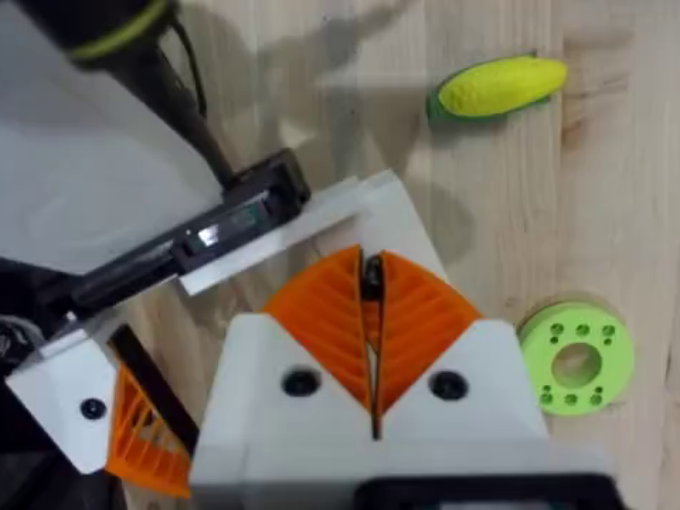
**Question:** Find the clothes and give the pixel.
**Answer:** I can't spot any clothes.

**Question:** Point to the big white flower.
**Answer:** No big white flower in view, so I can't say.

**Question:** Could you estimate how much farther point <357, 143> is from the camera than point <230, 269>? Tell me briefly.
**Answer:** Roughly 17.8 centimetres farther from the camera.

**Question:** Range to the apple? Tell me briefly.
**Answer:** I don't see an apple.

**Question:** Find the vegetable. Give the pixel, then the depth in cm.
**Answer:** <499, 85>, 33.0 centimetres

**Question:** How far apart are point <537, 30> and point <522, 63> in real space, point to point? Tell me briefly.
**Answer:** Estimated: 3.2 centimetres.

